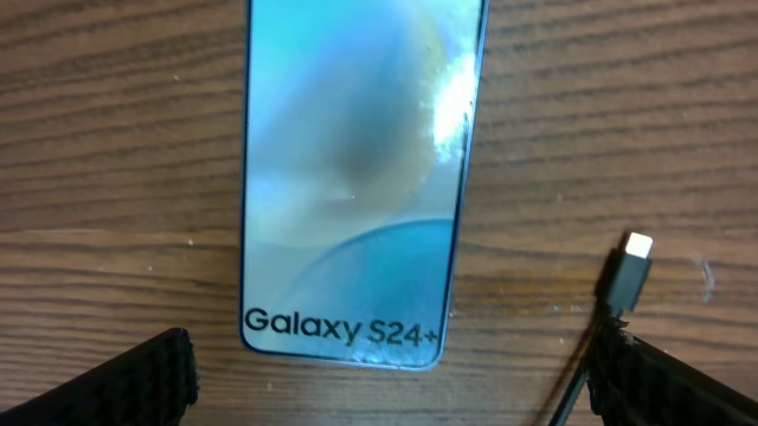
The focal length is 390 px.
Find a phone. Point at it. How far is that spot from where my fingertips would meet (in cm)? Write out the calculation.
Where the fingertips would meet: pixel (376, 349), depth ≈ 9.5 cm
Phone: pixel (364, 65), depth ≈ 12.0 cm
Ahead = object depth − fingertip depth = 12.0 − 9.5 = 2.5 cm
Right of the fingertips ≈ -0.4 cm
Down from the fingertips ≈ -8.0 cm
Straight-line distance = √(ahead² + right² + down²) = √(2.5² + (-0.4)² + (-8.0)²) = 8.4 cm
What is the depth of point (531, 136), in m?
0.133
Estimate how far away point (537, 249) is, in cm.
14.0
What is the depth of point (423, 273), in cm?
13.3
